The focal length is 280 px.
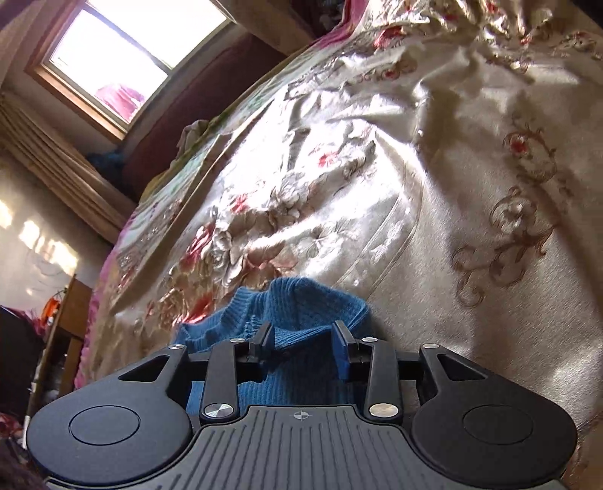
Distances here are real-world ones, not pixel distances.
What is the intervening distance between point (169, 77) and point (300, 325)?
220.8 centimetres

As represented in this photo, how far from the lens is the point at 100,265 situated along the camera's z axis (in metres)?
1.948

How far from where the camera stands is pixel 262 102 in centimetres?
75.1

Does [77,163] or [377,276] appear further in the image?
[77,163]

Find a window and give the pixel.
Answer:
(124, 64)

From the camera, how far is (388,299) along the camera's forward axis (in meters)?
0.194

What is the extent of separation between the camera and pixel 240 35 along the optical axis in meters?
1.400

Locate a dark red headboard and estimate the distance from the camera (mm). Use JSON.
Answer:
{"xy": [211, 109], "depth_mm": 1652}

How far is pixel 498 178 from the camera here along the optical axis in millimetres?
162

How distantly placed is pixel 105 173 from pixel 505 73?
257.4cm

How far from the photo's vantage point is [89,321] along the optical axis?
85.9 cm

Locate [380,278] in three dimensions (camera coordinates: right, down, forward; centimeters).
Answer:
(5.8, 1.3, 20.6)

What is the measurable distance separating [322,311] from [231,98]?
186.1 cm

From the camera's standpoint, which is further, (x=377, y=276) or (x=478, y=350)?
(x=377, y=276)

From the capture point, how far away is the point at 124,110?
1886 mm

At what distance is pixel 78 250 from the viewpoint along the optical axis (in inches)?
71.11

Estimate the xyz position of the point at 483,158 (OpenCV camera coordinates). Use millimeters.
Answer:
(146, -83, 183)

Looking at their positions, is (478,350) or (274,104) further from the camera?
(274,104)

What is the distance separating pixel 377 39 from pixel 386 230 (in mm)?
510
